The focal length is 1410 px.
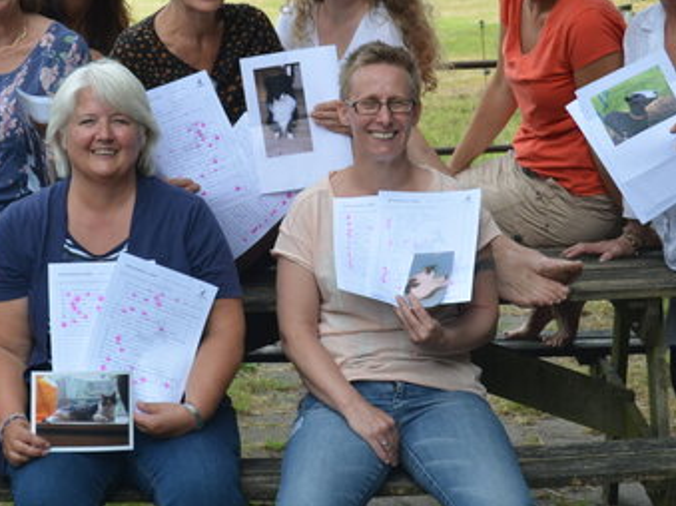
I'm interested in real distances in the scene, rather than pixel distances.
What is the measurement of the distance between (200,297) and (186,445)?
1.22 ft

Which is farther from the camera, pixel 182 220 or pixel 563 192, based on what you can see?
pixel 563 192

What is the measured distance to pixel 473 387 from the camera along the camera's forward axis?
3.77 m

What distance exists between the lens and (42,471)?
341cm

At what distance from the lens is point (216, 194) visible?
13.3ft

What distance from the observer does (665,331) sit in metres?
4.45

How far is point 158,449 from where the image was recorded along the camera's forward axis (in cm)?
352

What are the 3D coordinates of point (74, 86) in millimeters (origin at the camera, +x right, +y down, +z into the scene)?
(-671, -424, 3560)

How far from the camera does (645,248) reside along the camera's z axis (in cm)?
448

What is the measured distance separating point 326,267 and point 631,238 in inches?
46.6

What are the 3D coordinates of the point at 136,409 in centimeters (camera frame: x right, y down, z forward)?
(-50, 39, 350)

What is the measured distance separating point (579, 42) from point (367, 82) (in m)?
0.89

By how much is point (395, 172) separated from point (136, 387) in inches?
35.1

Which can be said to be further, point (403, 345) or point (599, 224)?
point (599, 224)

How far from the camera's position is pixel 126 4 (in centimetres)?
502

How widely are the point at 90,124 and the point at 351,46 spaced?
1.11m

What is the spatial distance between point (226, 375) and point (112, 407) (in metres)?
0.32

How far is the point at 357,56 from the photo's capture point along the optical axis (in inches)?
147

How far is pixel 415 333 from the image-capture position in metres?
3.55

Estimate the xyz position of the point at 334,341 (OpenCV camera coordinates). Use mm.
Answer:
(-11, 234, 3745)
